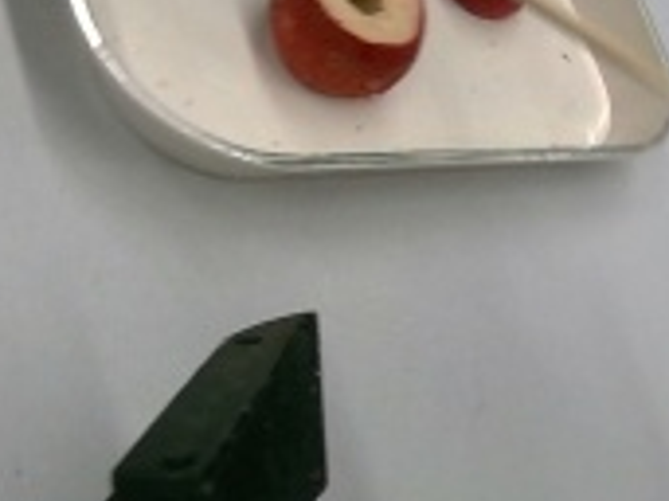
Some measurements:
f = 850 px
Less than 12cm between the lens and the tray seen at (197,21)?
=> no
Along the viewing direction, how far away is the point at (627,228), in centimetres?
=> 21cm
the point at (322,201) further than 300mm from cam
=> no
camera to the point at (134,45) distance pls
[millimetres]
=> 168mm
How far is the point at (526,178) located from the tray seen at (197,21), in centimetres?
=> 8cm
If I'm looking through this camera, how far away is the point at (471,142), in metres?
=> 0.20m
